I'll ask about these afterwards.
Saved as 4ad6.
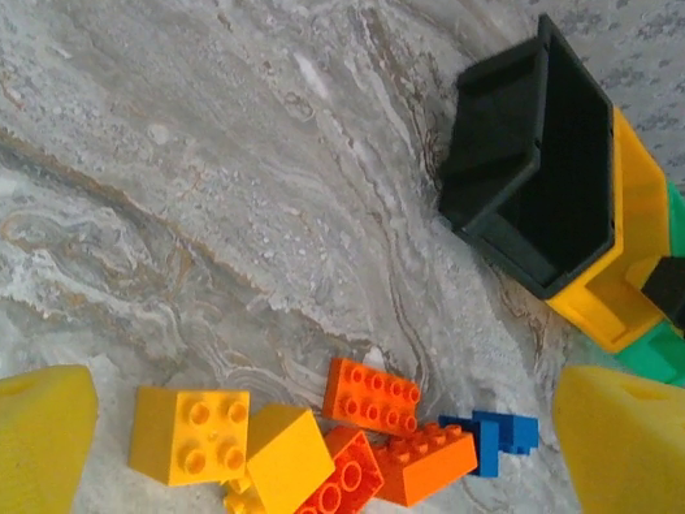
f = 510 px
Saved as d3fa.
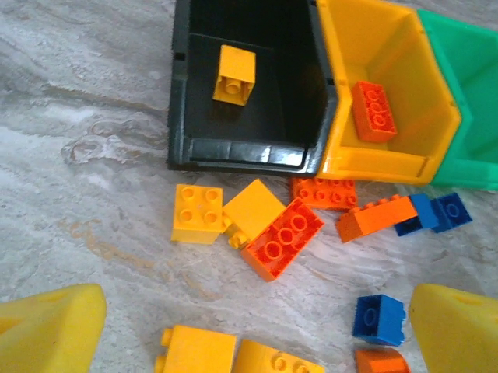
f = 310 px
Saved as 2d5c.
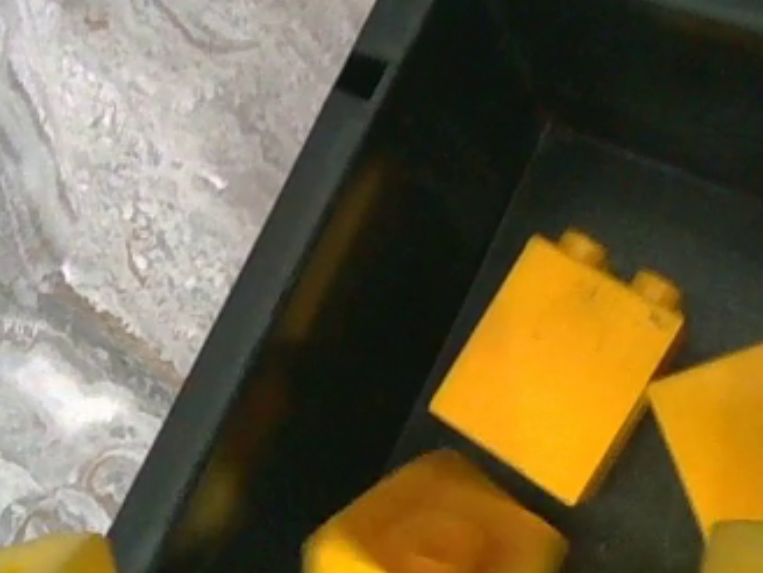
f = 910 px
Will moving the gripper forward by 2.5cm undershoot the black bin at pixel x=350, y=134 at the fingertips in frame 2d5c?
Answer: yes
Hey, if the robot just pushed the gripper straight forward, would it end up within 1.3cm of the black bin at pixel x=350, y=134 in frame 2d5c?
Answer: no
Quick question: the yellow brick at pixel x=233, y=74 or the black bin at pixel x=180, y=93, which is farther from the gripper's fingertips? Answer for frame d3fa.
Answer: the yellow brick
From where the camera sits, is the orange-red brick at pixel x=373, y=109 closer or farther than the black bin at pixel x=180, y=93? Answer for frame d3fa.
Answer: farther
